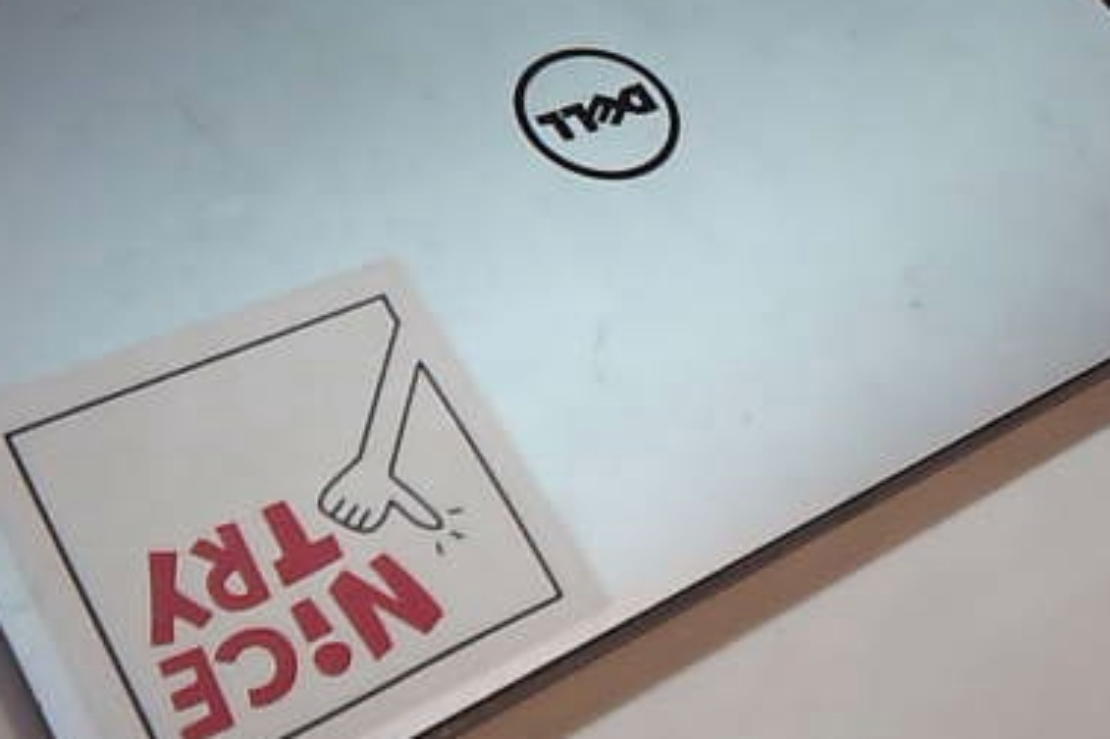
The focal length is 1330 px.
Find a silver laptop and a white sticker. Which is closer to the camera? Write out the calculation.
Silver laptop: pixel (396, 231), depth ≈ 29.1 cm
White sticker: pixel (272, 516), depth ≈ 25.4 cm
Comparison: 25.4 < 29.1
Closer to the camera: white sticker
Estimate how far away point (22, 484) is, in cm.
24.6
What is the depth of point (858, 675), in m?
0.287
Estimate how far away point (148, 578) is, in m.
0.243
